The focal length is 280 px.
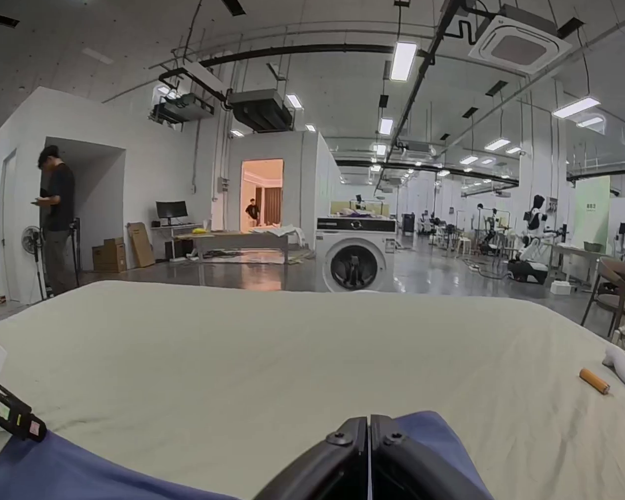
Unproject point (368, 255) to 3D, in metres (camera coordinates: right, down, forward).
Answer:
(0.424, 0.042, 2.128)

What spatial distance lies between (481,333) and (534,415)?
1.061 ft

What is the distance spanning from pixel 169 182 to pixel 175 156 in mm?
644

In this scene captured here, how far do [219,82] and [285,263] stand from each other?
4.281m

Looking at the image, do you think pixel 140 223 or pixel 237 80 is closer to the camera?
pixel 140 223

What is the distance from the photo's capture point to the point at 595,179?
10.299ft

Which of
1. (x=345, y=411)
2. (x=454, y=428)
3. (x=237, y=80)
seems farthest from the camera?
(x=237, y=80)

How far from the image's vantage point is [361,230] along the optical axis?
2.000m

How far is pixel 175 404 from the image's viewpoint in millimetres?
345

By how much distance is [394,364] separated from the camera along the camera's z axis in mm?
449

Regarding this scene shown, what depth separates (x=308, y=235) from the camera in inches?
277.76

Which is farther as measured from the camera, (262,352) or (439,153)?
(439,153)

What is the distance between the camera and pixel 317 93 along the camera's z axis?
8304mm

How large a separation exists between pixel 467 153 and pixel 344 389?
29.987 feet

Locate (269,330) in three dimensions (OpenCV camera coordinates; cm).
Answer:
(-10.3, 18.1, 63.0)

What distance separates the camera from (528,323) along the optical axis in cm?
61.2

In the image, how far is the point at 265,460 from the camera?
24.9 cm

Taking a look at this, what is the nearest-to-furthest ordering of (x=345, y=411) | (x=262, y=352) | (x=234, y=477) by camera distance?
(x=234, y=477) < (x=345, y=411) < (x=262, y=352)

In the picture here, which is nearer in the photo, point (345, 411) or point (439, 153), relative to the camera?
point (345, 411)

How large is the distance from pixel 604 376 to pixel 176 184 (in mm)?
7321

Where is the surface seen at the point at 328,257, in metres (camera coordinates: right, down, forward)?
(0.117, 0.054, 2.070)

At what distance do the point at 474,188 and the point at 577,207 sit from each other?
11.532ft

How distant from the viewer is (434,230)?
7.166 metres
